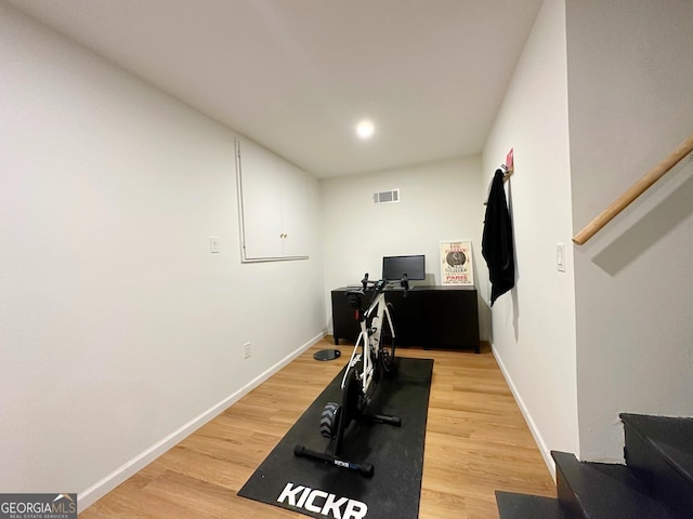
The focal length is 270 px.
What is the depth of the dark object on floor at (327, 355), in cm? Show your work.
Edge pixels: (313, 356), (341, 354)
Real span ≈ 34.6 cm
Span in pixels = √((341 - 313)² + (356 - 354)²) = 28 px
Depth = focal length × real span / span in pixels = 270 × 34.6 / 28 = 333.6 cm
